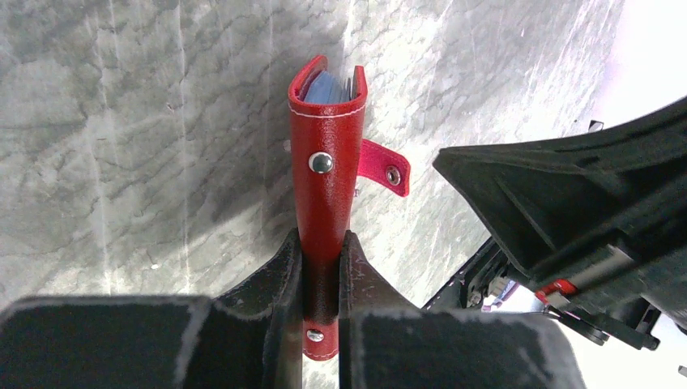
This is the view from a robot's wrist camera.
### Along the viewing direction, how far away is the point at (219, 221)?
About 153 millimetres

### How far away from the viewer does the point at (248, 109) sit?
About 142 millimetres

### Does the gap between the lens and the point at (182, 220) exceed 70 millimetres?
Yes

